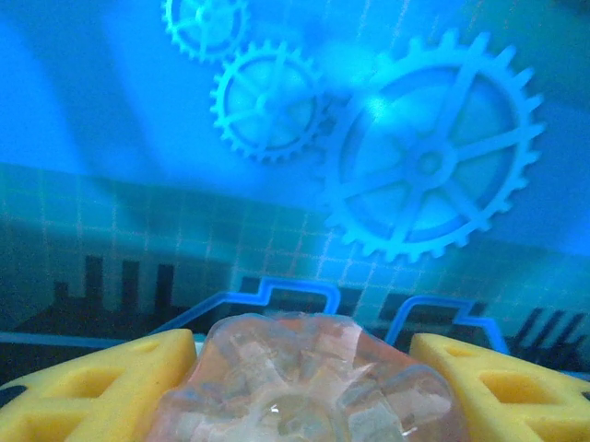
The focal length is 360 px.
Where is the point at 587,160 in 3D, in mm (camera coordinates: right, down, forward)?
(380, -78, 461)

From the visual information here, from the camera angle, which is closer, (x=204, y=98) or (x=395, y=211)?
(x=204, y=98)

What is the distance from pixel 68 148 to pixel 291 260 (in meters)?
0.286

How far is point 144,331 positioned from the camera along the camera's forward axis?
50.1cm

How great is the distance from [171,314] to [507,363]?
484mm

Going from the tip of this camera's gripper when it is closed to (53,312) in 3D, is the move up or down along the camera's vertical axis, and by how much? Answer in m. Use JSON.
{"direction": "down", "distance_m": 0.087}

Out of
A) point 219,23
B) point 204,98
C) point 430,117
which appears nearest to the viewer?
point 219,23

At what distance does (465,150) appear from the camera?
434mm

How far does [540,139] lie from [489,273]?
20.2 cm

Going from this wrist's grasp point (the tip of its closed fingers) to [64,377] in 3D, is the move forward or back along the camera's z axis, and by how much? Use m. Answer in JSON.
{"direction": "back", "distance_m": 0.026}

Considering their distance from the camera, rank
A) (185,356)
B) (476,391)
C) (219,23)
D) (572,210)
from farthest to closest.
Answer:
(572,210) → (219,23) → (185,356) → (476,391)

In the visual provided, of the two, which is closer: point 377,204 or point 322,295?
point 377,204

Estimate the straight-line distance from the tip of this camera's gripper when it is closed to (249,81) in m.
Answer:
0.330

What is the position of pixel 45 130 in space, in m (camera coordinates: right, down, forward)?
(-0.255, -0.092, 0.363)

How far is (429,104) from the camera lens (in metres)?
0.402

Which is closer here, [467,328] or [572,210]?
[572,210]

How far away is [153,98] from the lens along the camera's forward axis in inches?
14.31

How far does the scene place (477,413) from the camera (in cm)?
6.0

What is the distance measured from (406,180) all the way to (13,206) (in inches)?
17.89

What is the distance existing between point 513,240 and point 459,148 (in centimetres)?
18.0

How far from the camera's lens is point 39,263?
432 millimetres

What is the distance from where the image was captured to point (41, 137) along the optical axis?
0.365 m

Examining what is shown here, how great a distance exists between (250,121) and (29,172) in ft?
0.798

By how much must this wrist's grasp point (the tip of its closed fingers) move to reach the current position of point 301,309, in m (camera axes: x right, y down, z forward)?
(0.009, 0.095, 0.427)

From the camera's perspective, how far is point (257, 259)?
0.470m

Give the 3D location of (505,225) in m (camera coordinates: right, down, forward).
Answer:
(0.293, 0.006, 0.495)

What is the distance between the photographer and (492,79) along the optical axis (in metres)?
0.397
